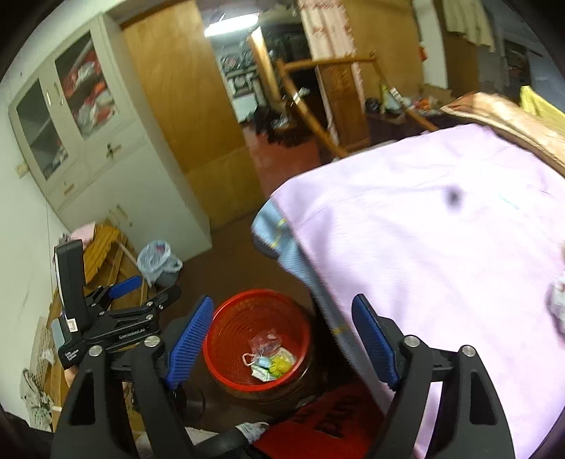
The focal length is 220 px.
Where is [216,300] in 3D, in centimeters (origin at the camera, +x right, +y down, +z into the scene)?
(-37.9, 33.4, 115.3)

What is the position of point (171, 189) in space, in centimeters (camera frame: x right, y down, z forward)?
(-66.0, -29.9, 112.6)

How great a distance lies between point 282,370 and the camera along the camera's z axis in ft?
1.375

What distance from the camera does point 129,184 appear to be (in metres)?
0.971

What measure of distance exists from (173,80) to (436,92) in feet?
7.752

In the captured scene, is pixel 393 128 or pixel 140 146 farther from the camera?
pixel 393 128

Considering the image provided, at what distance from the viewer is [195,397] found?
742 mm

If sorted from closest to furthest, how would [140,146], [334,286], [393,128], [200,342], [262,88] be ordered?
[200,342], [334,286], [140,146], [393,128], [262,88]

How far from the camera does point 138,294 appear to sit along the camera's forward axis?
1.054 metres

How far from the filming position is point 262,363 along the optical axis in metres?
0.440

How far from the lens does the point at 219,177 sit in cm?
155.8

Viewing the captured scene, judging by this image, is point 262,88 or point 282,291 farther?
point 262,88

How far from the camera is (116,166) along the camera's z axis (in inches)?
34.37

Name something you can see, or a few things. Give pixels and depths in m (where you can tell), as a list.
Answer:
- red mat (335, 424): 0.253 m
- pink sheet (424, 247): 0.187 m
- red mesh basket (226, 328)
- white cabinet (106, 159): 0.815 m
- clear pink snack wrapper (265, 344)

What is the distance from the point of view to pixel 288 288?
1112 mm

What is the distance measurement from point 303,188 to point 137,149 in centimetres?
108.1

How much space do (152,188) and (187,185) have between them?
39.8 cm

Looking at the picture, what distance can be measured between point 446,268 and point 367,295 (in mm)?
88
